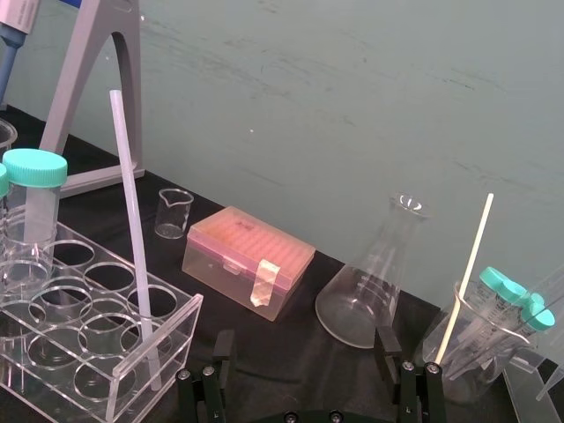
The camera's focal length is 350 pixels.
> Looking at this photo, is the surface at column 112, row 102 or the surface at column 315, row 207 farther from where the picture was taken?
the surface at column 315, row 207
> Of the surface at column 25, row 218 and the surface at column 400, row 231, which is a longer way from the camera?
the surface at column 400, row 231
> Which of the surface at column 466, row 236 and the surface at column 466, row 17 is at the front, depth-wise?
the surface at column 466, row 17
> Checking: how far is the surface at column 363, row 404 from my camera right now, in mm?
294 mm
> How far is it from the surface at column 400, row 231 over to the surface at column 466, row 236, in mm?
434 mm
